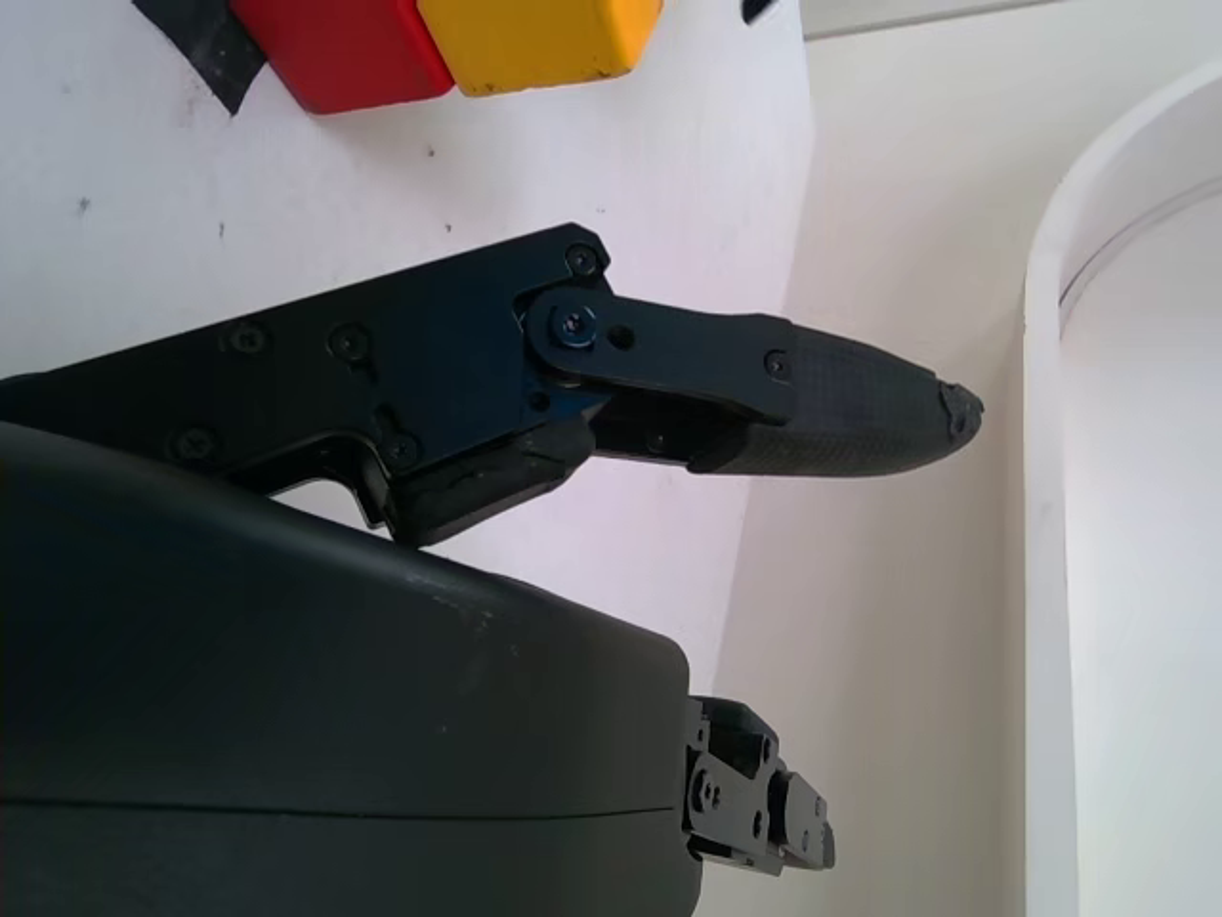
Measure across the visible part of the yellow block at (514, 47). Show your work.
True size: about 4.8 cm
Edge pixels: (438, 47), (644, 47)
Size in pixels = 644 - 438 = 206 px
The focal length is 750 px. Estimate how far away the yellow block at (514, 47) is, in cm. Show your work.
Distance from the camera = focal length * true size / size in pixels = 750 * 4.8 / 206 = 17.5 cm
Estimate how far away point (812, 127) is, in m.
0.917
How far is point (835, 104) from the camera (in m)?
1.119
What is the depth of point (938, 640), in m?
0.712
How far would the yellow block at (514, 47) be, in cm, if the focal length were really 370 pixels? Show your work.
Distance from the camera = focal length * true size / size in pixels = 370 * 4.8 / 206 = 8.6 cm
